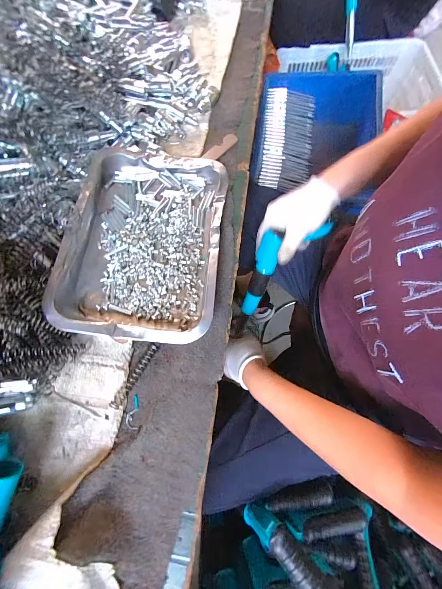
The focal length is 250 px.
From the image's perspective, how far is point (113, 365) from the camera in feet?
0.94

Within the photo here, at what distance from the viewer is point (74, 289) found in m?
0.29

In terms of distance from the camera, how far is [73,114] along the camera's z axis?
1.128 feet

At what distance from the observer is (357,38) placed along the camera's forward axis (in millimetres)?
830

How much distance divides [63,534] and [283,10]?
129.2 centimetres

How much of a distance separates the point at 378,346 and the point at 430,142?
0.18m

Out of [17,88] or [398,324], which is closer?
[398,324]

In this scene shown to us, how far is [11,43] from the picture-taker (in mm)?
309

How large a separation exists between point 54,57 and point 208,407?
19.27 inches

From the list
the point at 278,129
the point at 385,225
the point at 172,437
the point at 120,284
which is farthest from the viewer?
the point at 278,129

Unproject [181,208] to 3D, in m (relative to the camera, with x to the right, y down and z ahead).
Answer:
(-0.054, -0.118, 0.340)

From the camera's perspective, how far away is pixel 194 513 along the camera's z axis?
0.806 ft

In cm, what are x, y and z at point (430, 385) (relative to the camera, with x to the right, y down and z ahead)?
(16.5, 7.1, 19.5)

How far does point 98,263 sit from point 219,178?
19.6cm

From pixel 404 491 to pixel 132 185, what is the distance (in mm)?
463

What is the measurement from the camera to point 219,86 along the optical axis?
41.1cm

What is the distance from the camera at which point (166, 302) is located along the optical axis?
30.2cm

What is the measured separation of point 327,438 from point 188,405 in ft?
0.55

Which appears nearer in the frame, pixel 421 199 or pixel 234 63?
pixel 421 199

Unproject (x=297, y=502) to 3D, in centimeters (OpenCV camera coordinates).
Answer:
(12.2, 33.2, 39.6)

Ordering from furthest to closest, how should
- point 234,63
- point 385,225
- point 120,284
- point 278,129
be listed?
point 278,129, point 234,63, point 120,284, point 385,225

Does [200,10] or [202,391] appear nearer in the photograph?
[202,391]

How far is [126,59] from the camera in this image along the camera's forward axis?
0.37 metres
